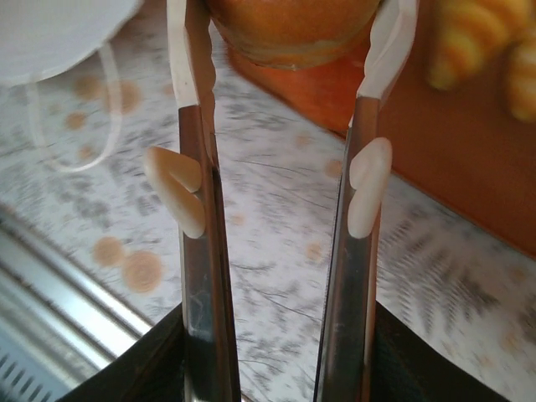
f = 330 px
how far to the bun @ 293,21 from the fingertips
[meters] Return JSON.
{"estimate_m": 0.09}
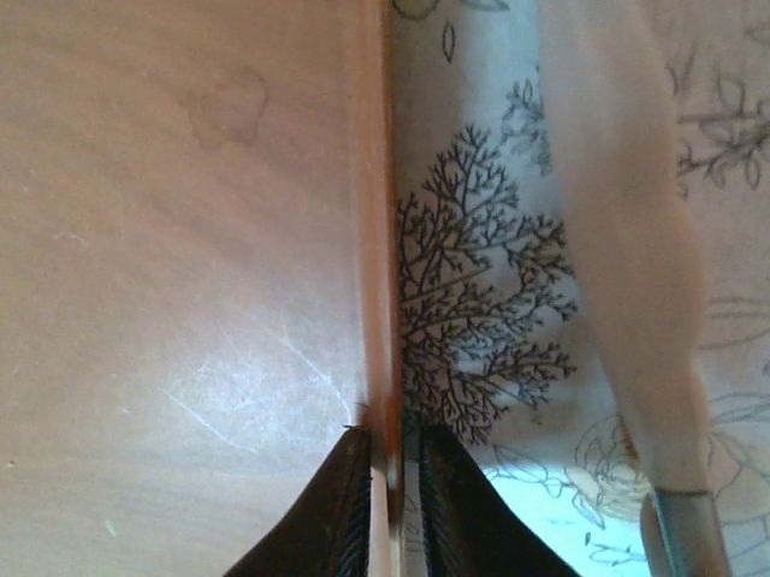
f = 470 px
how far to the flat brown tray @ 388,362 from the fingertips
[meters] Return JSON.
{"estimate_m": 0.02}
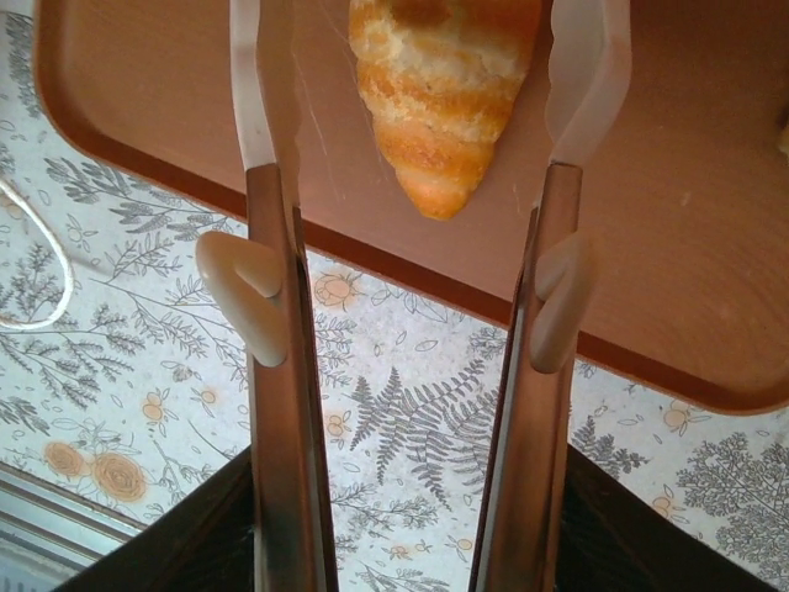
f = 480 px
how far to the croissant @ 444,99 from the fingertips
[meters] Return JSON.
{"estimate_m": 0.12}
